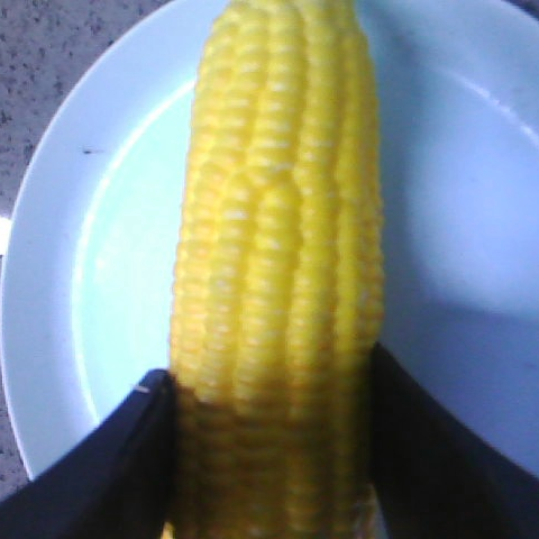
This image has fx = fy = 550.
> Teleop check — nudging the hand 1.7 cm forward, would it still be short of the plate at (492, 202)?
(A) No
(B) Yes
B
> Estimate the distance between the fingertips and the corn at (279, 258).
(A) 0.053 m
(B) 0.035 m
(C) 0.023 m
B
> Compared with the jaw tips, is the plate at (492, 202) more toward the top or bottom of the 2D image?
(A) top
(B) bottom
A
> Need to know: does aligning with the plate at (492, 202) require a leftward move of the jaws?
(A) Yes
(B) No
B
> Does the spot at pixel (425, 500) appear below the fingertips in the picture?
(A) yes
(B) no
A
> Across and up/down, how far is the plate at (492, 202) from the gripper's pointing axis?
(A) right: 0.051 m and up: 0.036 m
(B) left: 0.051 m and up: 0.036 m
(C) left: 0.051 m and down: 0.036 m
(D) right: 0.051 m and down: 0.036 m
A
